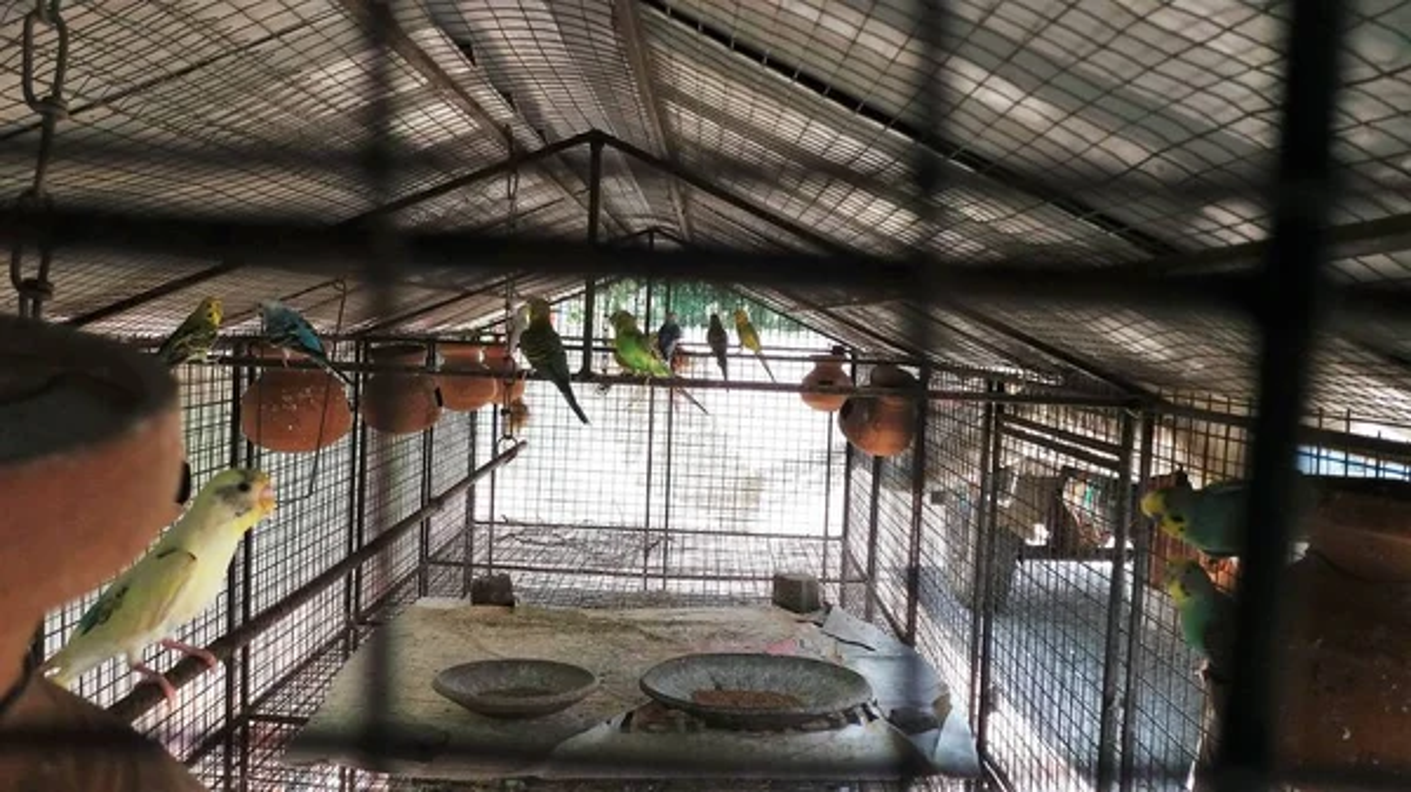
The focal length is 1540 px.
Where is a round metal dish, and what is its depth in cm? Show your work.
Position in the image: (756, 689)
Endpoints: (640, 682), (871, 692)
Size in the image = √((871 − 640)² + (692 − 682)²) = 231 px
Physical size ≈ 33.6 cm
Depth = focal length × physical size ÷ size in the image = 1540 × 33.6 ÷ 231 = 224.0 cm
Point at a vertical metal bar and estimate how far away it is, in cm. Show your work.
Position in the image: (988, 572)
Endpoints: (984, 755), (998, 384)
Size in the image = √((998 − 984)² + (755 − 384)²) = 371 px
Physical size ≈ 58.6 cm
Depth = focal length × physical size ÷ size in the image = 1540 × 58.6 ÷ 371 = 243.2 cm
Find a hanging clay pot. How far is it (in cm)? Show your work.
Position in the image: (295, 407)
Endpoints: (245, 391), (351, 424)
Size in the image = √((351 − 245)² + (424 − 391)²) = 111 px
Physical size ≈ 15.1 cm
Depth = focal length × physical size ÷ size in the image = 1540 × 15.1 ÷ 111 = 209.5 cm
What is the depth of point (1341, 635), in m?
1.117
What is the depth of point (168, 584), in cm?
154.2
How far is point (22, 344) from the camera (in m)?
0.965
